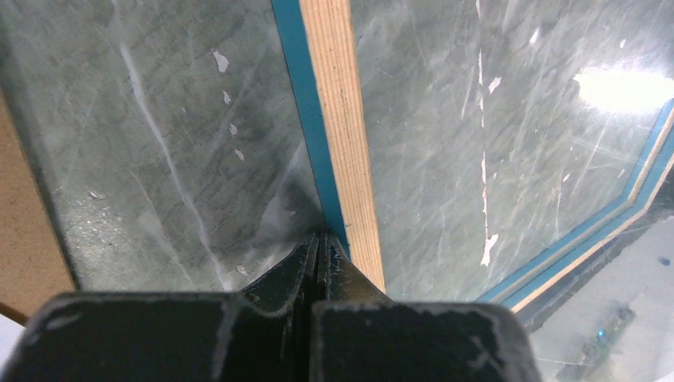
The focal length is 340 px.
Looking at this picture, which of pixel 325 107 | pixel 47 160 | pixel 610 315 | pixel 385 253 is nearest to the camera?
pixel 47 160

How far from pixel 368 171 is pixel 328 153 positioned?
0.069ft

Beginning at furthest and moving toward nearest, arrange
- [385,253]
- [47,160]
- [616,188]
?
1. [616,188]
2. [385,253]
3. [47,160]

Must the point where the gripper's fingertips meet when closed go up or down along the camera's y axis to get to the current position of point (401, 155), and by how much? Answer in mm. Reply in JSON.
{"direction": "up", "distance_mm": 35}

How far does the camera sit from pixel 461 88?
0.507 feet

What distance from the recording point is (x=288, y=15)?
10.0 cm

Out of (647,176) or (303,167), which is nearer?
(303,167)

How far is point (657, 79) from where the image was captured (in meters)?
0.255

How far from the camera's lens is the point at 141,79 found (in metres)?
0.091

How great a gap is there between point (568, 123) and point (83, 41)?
253mm

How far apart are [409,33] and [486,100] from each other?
0.209 ft

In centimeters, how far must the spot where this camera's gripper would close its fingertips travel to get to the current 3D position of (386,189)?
3.8

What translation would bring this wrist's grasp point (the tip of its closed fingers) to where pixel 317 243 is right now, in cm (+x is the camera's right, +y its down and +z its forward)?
(0.0, 0.0, -2.9)

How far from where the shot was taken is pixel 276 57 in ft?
0.348

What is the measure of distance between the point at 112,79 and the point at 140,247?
0.180 ft

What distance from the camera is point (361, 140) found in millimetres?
130

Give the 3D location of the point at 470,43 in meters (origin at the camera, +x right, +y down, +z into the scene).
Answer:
(0.056, -0.063, 0.144)

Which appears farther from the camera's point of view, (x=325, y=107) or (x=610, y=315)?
(x=610, y=315)

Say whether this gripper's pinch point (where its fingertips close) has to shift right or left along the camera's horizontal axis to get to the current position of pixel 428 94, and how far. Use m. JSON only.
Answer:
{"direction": "right", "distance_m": 0.045}

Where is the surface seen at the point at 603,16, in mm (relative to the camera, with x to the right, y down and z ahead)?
(144, -95, 182)

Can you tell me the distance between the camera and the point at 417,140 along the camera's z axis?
0.156 meters

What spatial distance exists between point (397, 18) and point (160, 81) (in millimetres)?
81

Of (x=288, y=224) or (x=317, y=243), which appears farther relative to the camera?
(x=288, y=224)

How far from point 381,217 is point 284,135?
0.072 metres

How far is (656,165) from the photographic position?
0.349 m

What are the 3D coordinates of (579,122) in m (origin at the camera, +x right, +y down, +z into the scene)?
(0.162, -0.047, 0.226)

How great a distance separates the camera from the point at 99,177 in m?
0.097
